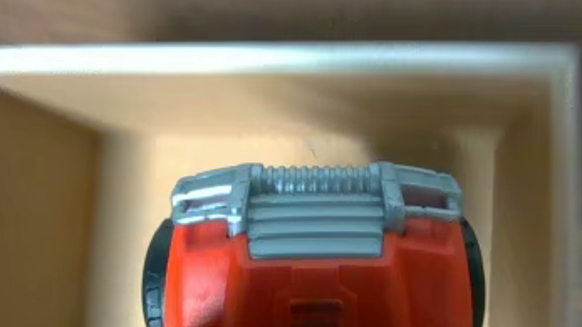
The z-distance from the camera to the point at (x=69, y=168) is 9.2 inches.
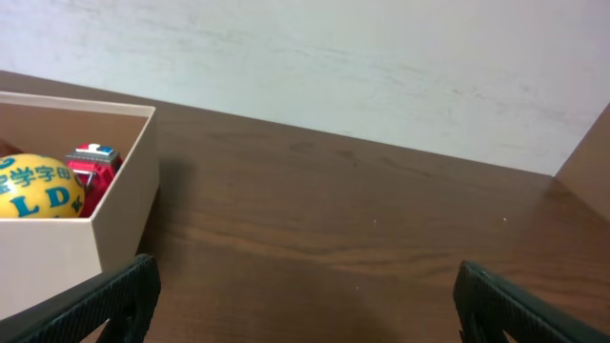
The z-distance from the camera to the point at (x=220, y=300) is 10.6 inches.
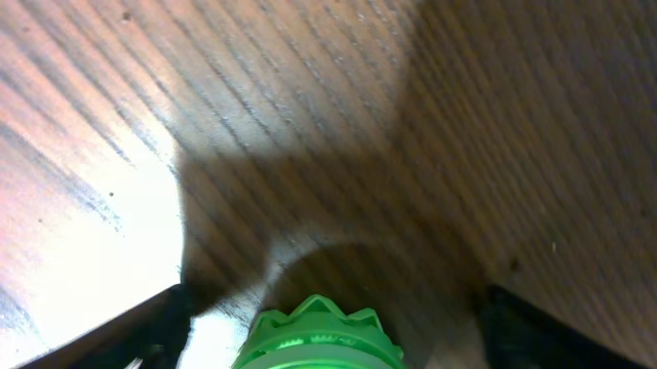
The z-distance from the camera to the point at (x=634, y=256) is 3.7 inches.
